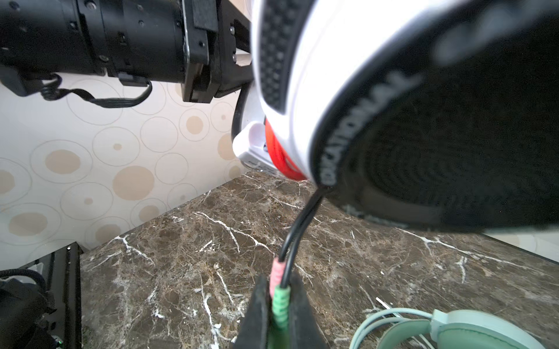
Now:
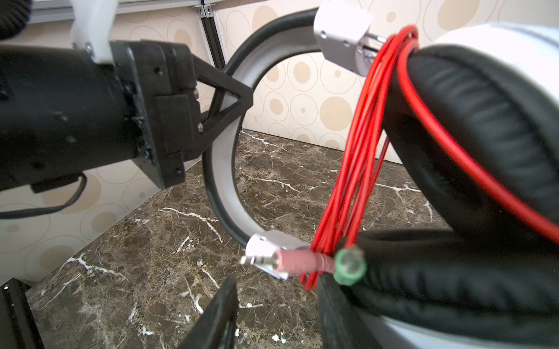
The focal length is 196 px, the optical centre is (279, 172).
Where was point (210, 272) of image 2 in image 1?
[223, 276]
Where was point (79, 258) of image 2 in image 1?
[124, 238]
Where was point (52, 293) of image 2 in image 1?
[98, 261]
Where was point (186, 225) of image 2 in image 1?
[212, 230]
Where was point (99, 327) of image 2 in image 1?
[123, 299]
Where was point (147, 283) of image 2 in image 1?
[169, 272]
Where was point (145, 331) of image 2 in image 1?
[157, 313]
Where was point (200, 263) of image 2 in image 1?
[216, 266]
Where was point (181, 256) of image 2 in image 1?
[201, 256]
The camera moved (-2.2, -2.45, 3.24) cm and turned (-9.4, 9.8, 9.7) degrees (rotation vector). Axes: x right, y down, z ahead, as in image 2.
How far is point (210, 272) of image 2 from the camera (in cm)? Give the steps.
In image 1: (223, 276)
Lens distortion: small, but non-square pixels can throw off triangulation
Depth ≈ 38.9 cm
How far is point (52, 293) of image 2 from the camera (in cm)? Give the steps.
In image 1: (98, 261)
Lens distortion: small, but non-square pixels can throw off triangulation
Depth ≈ 40.0 cm
